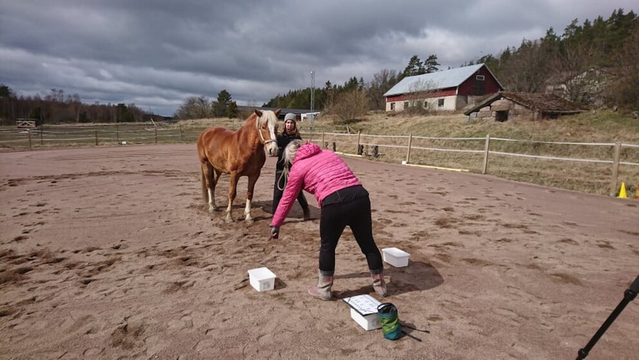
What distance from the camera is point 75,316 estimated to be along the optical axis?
2764 mm

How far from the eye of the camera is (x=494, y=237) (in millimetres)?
4930

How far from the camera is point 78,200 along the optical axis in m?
6.79

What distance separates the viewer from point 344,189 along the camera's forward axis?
273 cm

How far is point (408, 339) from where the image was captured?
8.21 ft

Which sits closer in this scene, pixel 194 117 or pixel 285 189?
pixel 285 189

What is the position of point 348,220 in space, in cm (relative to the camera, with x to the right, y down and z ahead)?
(24, 34, 275)

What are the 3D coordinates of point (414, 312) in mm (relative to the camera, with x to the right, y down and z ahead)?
(821, 1146, 2869)

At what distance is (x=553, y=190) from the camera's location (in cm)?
854

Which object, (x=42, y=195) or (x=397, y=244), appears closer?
(x=397, y=244)

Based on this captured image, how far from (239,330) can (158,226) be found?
335 centimetres

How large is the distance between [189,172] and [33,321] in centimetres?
866

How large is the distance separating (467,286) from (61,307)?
150 inches

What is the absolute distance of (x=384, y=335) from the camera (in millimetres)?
2490

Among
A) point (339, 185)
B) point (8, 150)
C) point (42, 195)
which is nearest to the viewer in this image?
point (339, 185)

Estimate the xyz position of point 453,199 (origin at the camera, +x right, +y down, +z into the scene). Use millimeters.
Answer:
(3041, 452, 7520)

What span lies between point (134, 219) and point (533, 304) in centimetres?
572

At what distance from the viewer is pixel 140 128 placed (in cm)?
4550

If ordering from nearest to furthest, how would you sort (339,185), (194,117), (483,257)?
(339,185) → (483,257) → (194,117)

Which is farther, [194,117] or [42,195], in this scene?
[194,117]

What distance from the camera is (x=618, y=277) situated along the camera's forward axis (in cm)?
363

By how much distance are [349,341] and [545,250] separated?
134 inches

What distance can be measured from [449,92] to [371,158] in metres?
29.9
